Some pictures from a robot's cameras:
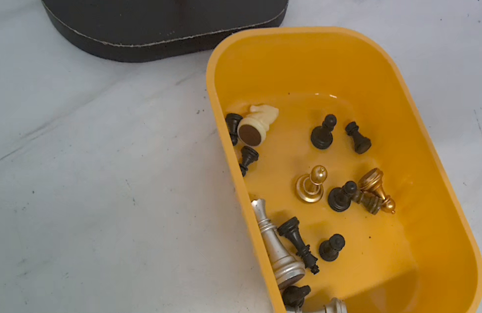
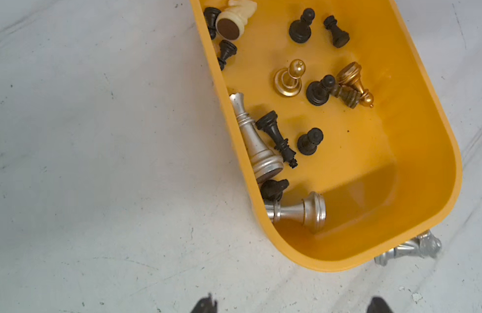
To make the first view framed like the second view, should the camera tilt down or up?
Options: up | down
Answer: down
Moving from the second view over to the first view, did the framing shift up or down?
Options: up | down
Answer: up
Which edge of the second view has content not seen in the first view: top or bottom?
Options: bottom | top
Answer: bottom
